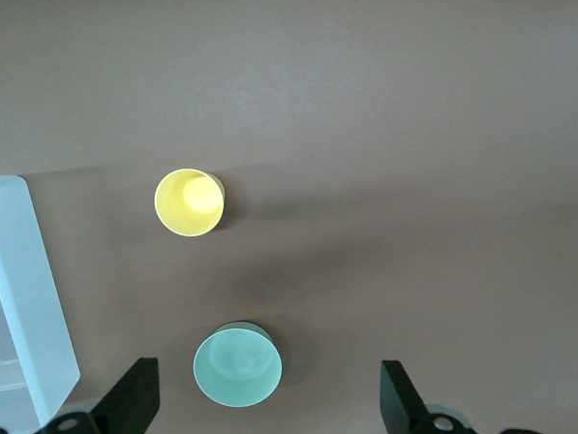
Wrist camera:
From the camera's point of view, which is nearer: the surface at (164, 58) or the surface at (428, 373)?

the surface at (164, 58)

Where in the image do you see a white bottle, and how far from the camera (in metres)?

not in view

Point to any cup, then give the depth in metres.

(189, 203), 0.481 metres

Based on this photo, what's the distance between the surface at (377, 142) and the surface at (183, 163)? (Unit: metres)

0.253 metres

